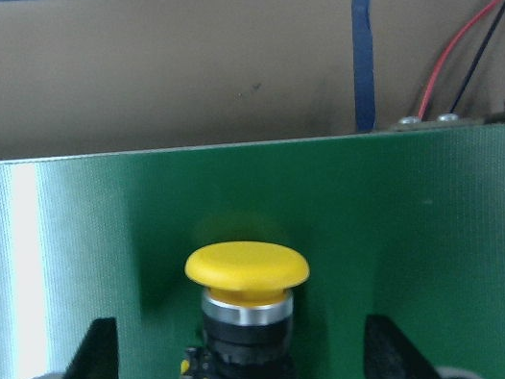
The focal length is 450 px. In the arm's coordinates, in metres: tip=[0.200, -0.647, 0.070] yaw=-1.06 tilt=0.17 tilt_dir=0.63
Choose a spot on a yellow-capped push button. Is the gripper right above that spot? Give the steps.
Yellow-capped push button: at (249, 274)
Going straight down, the gripper lands at: (238, 330)
Gap right in the image ≈ 0.003 m
Gap up in the image ≈ 0.022 m
Image right, in the arm's axes = (cos(yaw), sin(yaw)) = (cos(-1.06), sin(-1.06)) = (0.489, -0.872)
Image up, in the arm's axes = (-sin(yaw), cos(yaw)) = (0.872, 0.489)
Move = gap right × image right + gap up × image up = 0.003 × (0.489, -0.872) + 0.022 × (0.872, 0.489) = (0.021, 0.008) m
Target = tip + move = (0.200, -0.647) + (0.021, 0.008) = (0.221, -0.639) m
Distance to move = √(0.021² + 0.008²) = 0.022 m
Lined up (within 0.02 m)? 0.022 ≥ 0.02, so no
